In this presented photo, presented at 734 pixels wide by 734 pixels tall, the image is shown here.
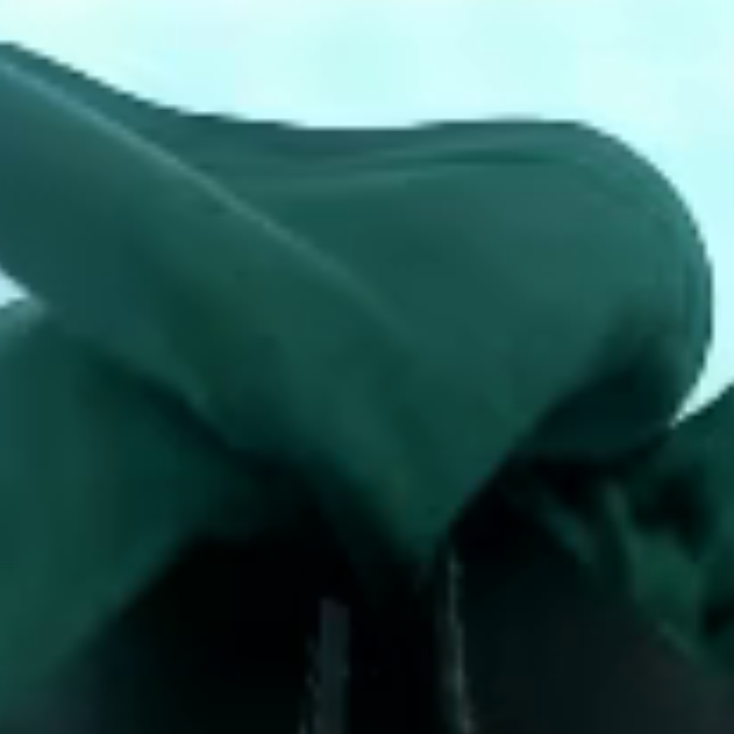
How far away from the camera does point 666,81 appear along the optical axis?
721mm

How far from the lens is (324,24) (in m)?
0.663

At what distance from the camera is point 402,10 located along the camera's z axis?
0.681 meters

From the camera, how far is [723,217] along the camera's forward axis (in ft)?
2.275

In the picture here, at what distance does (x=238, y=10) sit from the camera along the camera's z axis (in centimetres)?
64.9

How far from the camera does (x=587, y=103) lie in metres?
0.691

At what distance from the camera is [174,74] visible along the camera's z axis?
2.055ft

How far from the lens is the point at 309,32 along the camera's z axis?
25.95 inches

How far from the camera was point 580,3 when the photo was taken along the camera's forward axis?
0.720 meters
